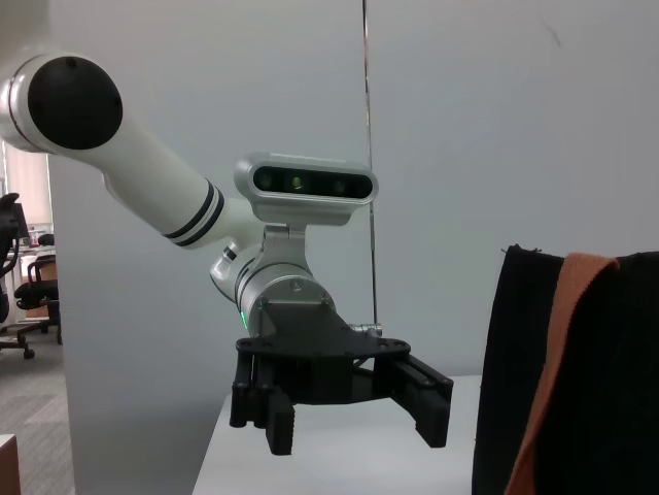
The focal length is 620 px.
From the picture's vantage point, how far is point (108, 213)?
85.4 centimetres

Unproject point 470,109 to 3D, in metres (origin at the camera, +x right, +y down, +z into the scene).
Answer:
(0.182, -0.190, 0.855)

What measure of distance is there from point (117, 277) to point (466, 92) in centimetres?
54.1

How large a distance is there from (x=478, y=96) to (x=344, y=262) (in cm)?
29.1

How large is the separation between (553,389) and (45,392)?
300.7 centimetres

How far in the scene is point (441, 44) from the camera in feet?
2.78

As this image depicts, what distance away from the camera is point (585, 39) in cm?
85.1

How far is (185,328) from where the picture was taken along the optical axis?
868 millimetres

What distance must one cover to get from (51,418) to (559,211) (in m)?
2.34

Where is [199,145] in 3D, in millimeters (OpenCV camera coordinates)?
(-187, -140, 850)

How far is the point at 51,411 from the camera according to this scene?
2.62m

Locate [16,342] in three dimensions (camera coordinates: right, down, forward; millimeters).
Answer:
(-1831, 538, 3603)

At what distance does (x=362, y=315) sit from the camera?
872mm

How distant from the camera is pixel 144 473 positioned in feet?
2.89

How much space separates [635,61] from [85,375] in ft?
2.84

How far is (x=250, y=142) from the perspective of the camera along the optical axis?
2.793 feet

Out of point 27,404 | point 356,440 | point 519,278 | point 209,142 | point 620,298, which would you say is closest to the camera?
point 620,298

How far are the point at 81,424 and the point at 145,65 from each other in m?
0.50

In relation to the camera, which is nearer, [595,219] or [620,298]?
[620,298]

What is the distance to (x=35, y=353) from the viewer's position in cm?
358.2

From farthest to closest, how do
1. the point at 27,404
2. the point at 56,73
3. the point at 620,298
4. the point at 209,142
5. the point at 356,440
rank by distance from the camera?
the point at 27,404 → the point at 209,142 → the point at 356,440 → the point at 56,73 → the point at 620,298

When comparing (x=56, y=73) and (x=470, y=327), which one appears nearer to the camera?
(x=56, y=73)

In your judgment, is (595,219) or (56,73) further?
(595,219)
